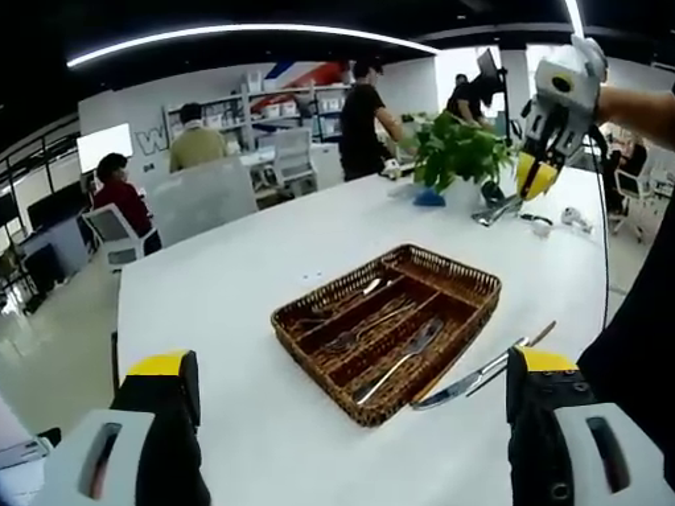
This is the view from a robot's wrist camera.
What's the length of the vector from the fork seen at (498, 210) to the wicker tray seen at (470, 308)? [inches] My estimate is 21.9 in.
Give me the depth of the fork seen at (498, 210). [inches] Roughly 32.1 in.
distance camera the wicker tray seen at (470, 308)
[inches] Estimated at 16.5 in.
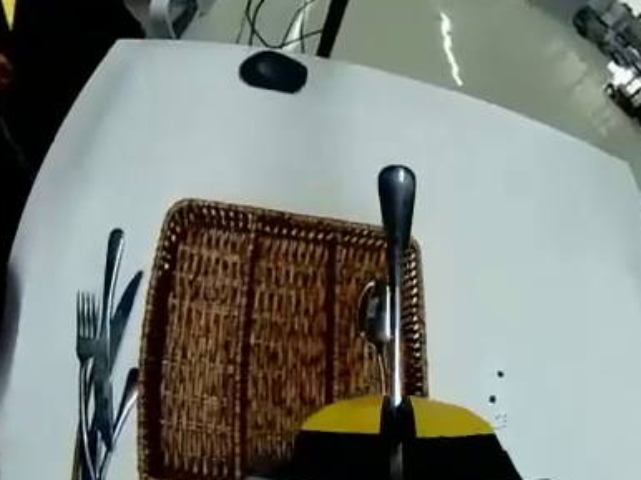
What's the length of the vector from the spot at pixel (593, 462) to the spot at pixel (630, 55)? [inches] My estimate is 236.4 in.
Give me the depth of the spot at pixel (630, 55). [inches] Roughly 126.7 in.
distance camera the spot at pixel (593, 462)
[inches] Estimated at 12.3 in.
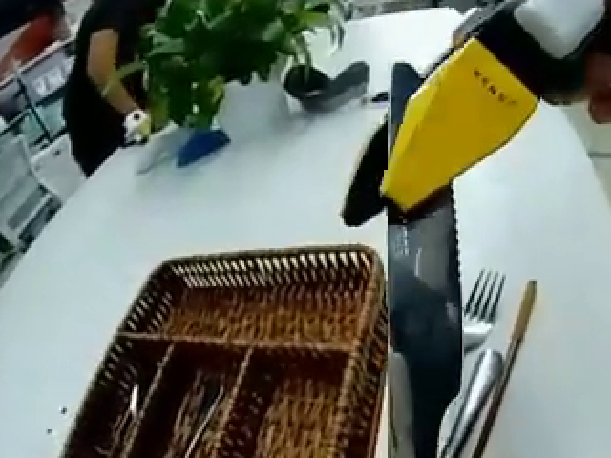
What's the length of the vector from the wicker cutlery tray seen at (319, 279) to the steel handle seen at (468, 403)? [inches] My estimate is 6.7 in.
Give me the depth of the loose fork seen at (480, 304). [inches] Roughly 11.8 in.
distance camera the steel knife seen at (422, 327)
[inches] Estimated at 3.7 in.
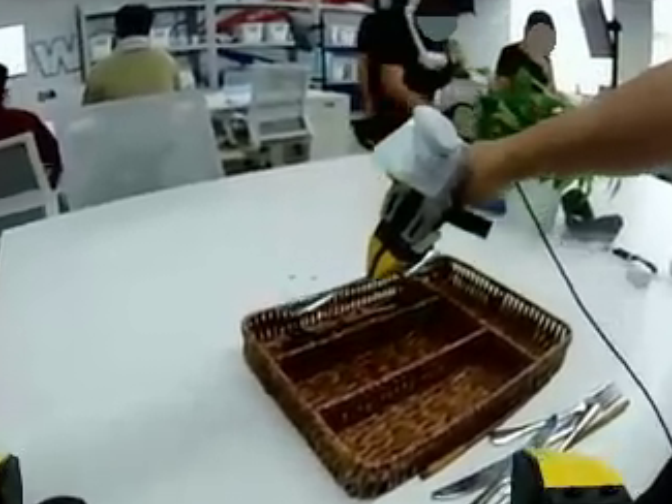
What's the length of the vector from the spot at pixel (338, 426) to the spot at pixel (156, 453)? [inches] My estimate is 7.1 in.
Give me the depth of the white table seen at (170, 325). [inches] Roughly 21.6 in.
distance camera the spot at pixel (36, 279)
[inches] Estimated at 24.9 in.
